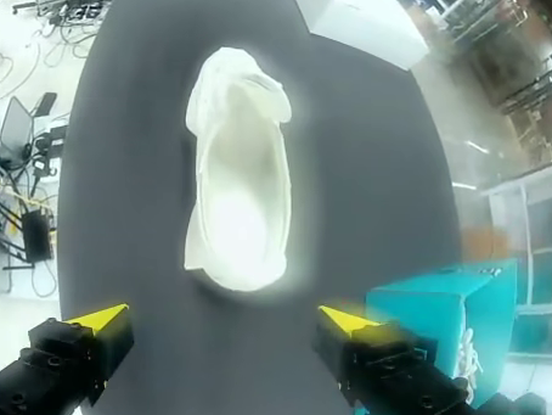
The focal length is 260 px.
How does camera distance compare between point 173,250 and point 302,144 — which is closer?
point 173,250

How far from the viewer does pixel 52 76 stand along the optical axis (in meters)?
0.85

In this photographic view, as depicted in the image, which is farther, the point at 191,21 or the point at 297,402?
the point at 191,21

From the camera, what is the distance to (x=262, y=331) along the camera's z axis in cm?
27.2

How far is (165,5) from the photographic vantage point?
326 mm

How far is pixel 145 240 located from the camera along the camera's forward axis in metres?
0.25

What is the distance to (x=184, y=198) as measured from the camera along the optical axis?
272 millimetres

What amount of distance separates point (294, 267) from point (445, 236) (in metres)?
0.35

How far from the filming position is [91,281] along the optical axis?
0.21 m

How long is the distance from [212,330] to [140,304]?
0.08 m

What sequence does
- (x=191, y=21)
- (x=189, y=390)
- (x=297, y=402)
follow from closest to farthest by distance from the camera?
(x=189, y=390)
(x=297, y=402)
(x=191, y=21)

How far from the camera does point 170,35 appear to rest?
313mm

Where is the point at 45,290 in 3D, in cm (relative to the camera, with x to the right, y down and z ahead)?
(-83.9, 31.0, 62.8)

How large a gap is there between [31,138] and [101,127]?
2.947 feet

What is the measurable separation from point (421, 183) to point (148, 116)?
0.47m

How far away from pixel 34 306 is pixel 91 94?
0.97m

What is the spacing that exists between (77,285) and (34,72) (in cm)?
154.0

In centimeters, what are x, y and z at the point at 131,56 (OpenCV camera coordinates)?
(-19.7, -22.6, 28.4)

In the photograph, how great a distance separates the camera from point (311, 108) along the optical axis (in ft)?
1.20

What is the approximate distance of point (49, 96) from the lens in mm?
818

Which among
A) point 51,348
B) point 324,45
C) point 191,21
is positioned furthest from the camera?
point 324,45

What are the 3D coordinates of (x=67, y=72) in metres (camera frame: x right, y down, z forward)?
(-1.063, -0.760, 0.891)
